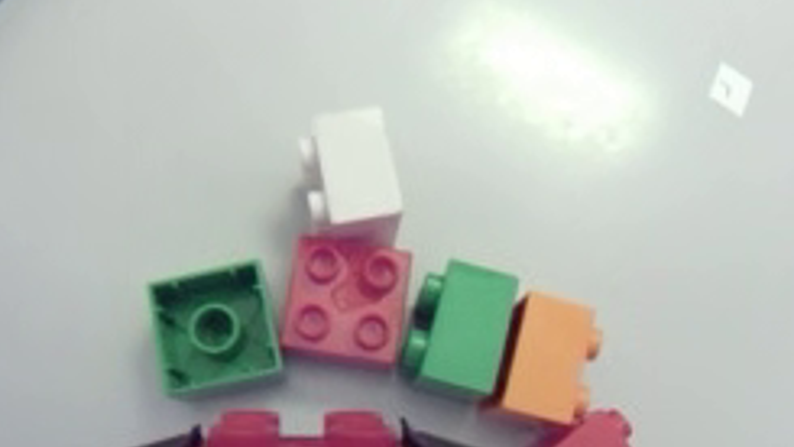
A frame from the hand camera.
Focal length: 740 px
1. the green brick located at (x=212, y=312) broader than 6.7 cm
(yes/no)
no
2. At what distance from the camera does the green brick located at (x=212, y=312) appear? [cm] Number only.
19.7
